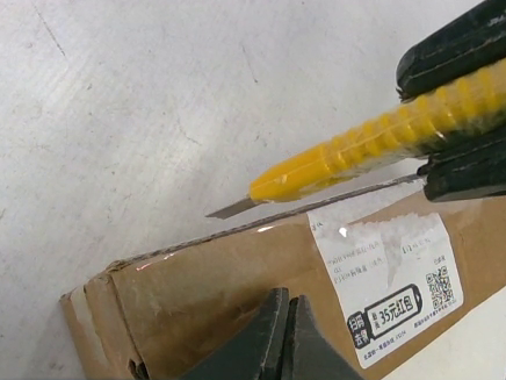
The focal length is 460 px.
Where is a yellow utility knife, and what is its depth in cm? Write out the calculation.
Location: (446, 107)
Endpoints: (438, 88), (458, 134)
Size in pixels = √((458 − 438)² + (134 − 88)²) = 50 px
Physical size ≈ 1.0 cm
Depth = focal length × physical size / size in pixels = 460 × 1.0 / 50 = 9.2 cm
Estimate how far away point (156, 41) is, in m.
0.22
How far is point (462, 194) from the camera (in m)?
0.10
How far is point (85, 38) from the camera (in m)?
0.20
